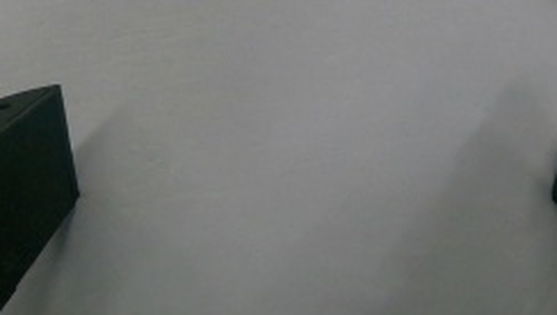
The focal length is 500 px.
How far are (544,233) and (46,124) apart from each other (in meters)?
0.093

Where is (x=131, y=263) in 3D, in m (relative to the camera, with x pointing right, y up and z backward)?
(-0.027, -0.020, -0.094)

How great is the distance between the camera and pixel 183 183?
0.327 feet

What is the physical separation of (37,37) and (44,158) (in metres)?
0.047

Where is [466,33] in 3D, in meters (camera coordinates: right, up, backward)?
(0.044, 0.029, -0.112)

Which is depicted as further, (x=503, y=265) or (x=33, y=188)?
(x=503, y=265)

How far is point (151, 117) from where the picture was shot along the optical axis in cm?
10.4

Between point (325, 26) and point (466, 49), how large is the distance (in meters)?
0.033

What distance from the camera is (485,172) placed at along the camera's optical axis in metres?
0.102

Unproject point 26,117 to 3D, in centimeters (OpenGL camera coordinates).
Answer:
(-3.7, 0.6, -7.3)

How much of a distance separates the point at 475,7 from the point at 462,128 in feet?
0.105

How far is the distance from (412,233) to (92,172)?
6.4 centimetres

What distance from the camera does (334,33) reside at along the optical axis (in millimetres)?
112

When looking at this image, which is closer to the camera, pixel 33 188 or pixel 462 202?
pixel 33 188

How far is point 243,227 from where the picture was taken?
9.7 centimetres

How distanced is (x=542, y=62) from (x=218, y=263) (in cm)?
8.4

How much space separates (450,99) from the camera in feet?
0.351

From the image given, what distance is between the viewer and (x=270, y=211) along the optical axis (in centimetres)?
9.8

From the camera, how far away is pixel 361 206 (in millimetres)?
99

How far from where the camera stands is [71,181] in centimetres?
9.4

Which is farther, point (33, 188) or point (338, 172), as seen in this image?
point (338, 172)
